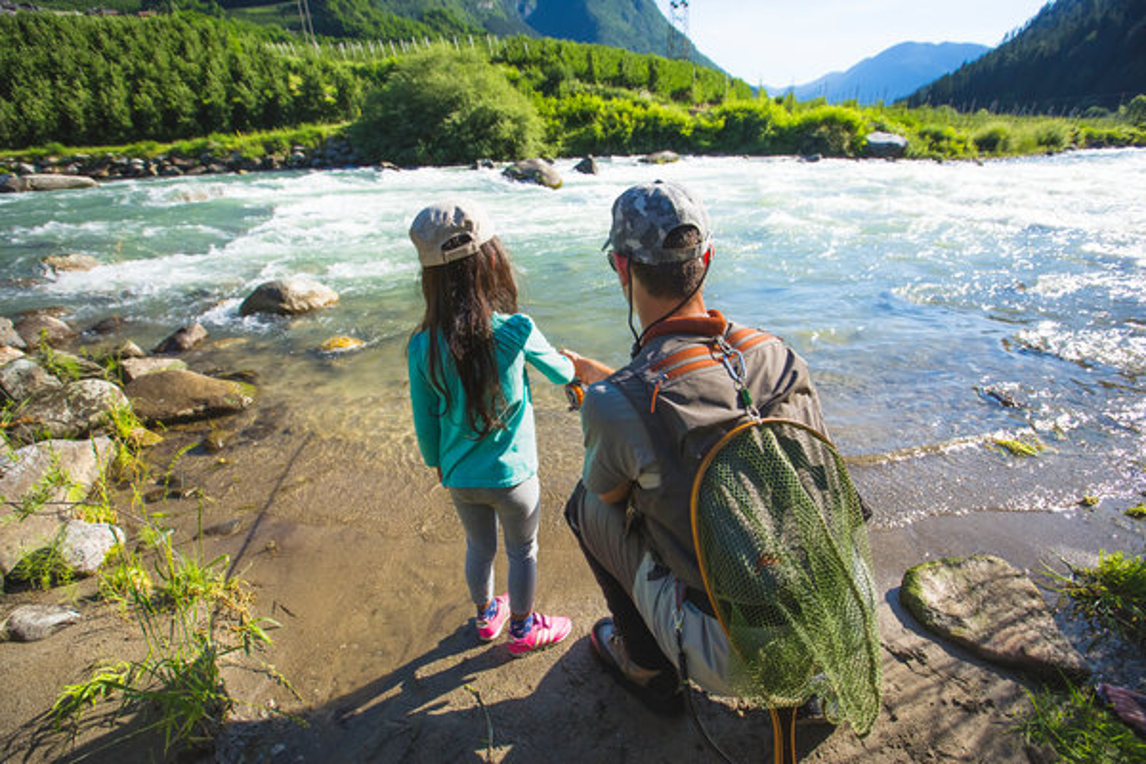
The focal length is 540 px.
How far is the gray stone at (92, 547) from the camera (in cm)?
280.3
